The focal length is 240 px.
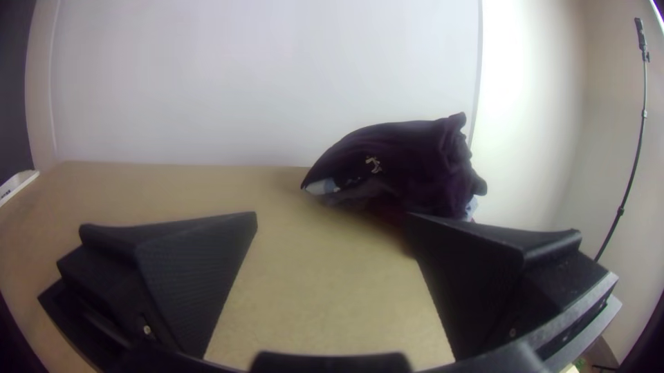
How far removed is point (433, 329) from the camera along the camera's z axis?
17.2 cm

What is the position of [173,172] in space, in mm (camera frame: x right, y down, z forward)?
(-385, 34, 480)

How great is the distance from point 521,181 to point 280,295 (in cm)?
109.7

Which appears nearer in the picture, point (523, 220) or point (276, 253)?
point (276, 253)

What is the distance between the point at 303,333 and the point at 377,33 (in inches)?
26.60

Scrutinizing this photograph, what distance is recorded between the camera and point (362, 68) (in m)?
0.620

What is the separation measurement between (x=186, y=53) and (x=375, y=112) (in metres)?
0.584

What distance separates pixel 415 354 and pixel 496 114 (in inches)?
33.05

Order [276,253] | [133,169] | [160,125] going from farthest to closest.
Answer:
[160,125] > [133,169] > [276,253]

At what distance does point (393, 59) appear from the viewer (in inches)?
24.39

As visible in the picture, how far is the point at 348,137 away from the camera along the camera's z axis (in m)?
0.375

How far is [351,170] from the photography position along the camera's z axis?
1.163 feet

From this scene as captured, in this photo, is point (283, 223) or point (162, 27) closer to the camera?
point (283, 223)

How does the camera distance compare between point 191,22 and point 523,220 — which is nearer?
point 191,22

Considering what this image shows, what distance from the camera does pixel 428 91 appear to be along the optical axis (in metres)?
0.660

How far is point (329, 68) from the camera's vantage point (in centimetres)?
61.1

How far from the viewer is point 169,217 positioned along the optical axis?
0.313 meters

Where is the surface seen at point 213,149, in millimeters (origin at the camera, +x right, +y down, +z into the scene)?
(-354, -26, 644)

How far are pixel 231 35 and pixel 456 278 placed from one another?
2.262 ft

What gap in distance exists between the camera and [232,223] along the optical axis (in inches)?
3.12

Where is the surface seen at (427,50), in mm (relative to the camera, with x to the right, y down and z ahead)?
(284, -324, 617)

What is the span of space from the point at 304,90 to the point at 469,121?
553mm

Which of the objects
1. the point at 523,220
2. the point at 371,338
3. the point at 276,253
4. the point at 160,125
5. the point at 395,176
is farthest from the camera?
the point at 523,220
